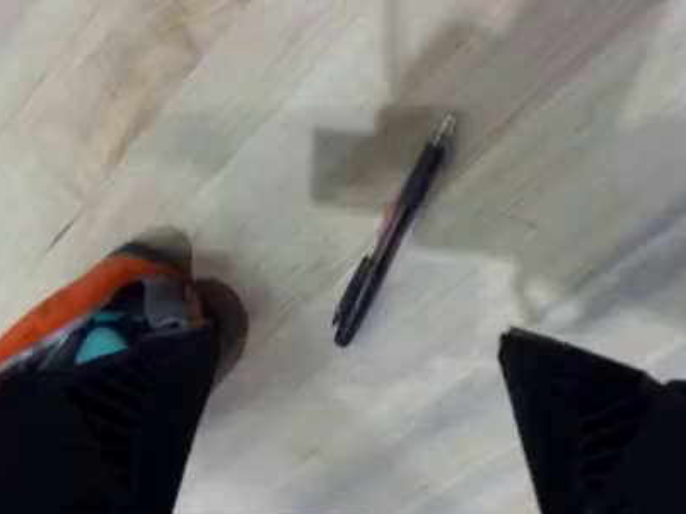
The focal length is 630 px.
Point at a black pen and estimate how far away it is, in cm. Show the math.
Location: (395, 229)
Edge pixels: (335, 342), (451, 115)
Apparent size = √((451 − 335)² + (342 − 115)²) = 255 px
Physical size ≈ 14.1 cm
Distance from the camera = focal length × physical size / apparent size = 630 × 14.1 / 255 = 34.8 cm
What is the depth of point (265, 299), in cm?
37.7
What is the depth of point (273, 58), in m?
0.32
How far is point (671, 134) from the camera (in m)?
0.29
